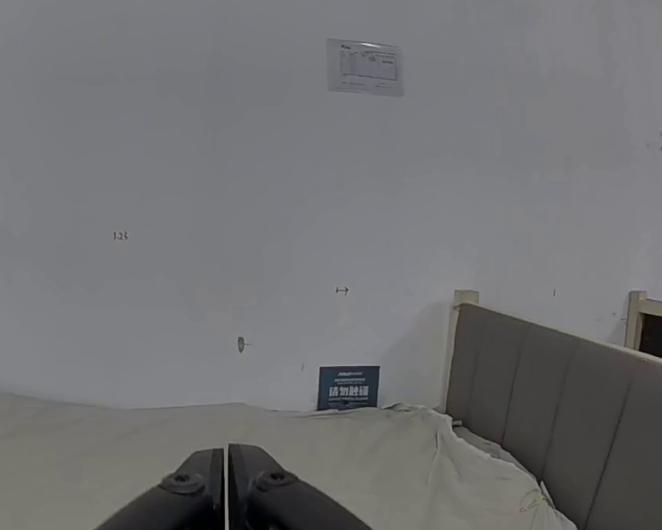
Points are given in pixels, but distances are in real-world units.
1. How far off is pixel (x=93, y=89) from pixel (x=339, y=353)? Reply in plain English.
The distance of pixel (x=339, y=353) from pixel (x=93, y=89) is about 39.8 inches.
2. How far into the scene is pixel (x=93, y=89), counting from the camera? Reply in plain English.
Pixel (x=93, y=89) is at a depth of 41.0 inches.
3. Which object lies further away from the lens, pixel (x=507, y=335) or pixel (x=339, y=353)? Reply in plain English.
Between pixel (x=507, y=335) and pixel (x=339, y=353), the greater distance from the camera belongs to pixel (x=339, y=353).
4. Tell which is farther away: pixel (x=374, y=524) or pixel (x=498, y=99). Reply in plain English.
Of the pair pixel (x=374, y=524) and pixel (x=498, y=99), the one farther out is pixel (x=498, y=99).
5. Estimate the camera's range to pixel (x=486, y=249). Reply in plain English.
The scene depth at pixel (x=486, y=249) is 51.8 inches.
